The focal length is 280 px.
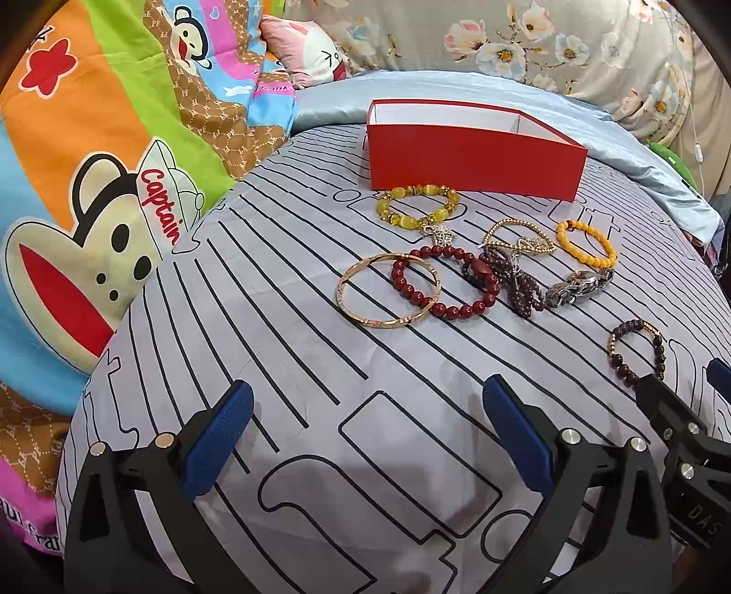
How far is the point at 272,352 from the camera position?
0.145 m

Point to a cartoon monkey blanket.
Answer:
[92,151]

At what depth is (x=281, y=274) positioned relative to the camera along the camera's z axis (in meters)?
0.185

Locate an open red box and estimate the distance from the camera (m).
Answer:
(475, 153), 0.215 m

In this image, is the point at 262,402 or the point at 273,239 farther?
the point at 273,239

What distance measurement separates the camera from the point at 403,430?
113mm

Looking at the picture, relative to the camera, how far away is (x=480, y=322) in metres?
0.149

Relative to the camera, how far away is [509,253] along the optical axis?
0.613 ft

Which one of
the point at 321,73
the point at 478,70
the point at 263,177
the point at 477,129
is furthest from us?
the point at 478,70

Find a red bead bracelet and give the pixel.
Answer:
[443, 288]

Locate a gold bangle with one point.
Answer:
(389,293)

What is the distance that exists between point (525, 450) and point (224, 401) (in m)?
0.109

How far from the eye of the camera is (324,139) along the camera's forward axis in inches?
15.27

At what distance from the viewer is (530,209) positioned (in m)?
0.222

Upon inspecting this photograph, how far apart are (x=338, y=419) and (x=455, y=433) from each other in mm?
53

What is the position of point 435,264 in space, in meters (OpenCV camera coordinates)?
(0.047, -0.022, 0.183)

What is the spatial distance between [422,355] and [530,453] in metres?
0.078

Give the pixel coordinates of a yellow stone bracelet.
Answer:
[418,206]

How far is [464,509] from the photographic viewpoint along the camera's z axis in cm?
8.5

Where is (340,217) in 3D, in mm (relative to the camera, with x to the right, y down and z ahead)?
(-21, -65, 225)

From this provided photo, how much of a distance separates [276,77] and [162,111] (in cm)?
53.0

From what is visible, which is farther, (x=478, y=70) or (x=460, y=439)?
(x=478, y=70)
